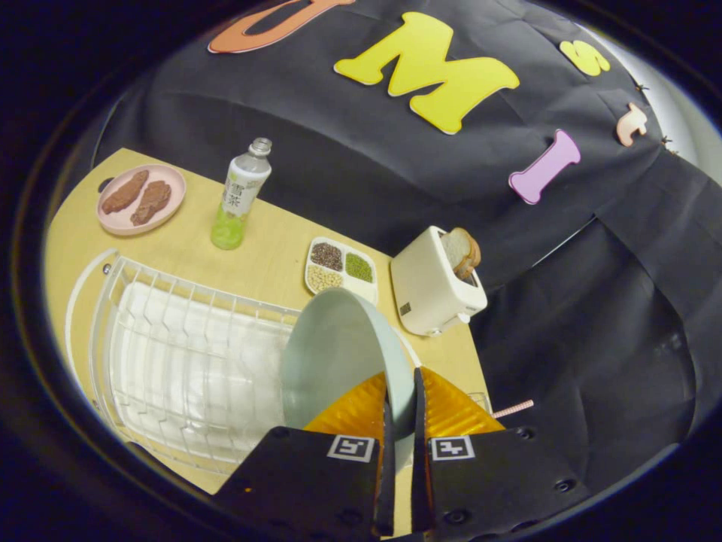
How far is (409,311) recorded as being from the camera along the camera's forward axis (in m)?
0.50

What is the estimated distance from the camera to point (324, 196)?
0.61 meters

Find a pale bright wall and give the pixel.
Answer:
(701,143)

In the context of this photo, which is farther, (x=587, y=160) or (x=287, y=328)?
(x=587, y=160)

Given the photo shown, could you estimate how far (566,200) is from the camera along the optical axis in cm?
59.7

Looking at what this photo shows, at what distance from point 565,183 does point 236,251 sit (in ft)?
3.20

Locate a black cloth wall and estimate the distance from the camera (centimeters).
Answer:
(385, 173), 57.0 centimeters

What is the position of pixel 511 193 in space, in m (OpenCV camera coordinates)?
(0.449, -0.281, 0.603)

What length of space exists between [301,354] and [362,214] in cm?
50.4

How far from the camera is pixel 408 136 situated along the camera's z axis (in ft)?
1.60

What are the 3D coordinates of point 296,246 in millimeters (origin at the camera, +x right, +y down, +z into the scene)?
(-148, -63, 539)

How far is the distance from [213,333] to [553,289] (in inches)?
41.78

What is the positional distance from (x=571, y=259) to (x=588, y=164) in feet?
1.48

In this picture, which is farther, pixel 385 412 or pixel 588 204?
pixel 588 204

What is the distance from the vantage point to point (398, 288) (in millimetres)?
566

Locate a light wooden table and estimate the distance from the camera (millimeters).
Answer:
(272, 256), 480 millimeters

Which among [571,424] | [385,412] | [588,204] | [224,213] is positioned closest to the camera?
[385,412]

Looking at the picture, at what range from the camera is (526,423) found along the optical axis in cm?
56.8

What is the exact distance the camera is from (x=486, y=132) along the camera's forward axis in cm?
46.6

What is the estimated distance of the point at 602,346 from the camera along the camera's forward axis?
460mm
